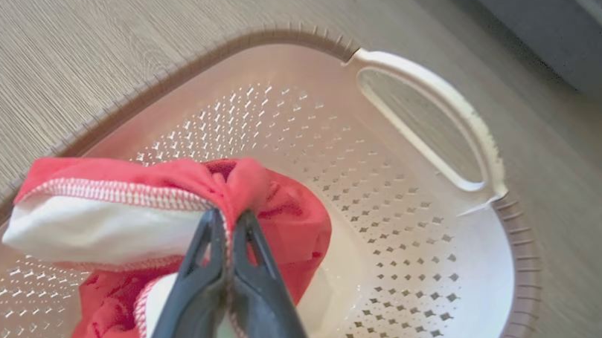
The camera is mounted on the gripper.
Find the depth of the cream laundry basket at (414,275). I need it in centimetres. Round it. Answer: About 29 cm
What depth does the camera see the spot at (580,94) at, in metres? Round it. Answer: About 0.48 m
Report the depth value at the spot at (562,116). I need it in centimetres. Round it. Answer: About 46 cm
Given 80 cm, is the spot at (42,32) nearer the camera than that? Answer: Yes
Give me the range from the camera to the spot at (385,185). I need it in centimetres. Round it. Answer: About 28 cm
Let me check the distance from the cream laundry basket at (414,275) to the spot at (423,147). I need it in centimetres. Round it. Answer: About 11 cm
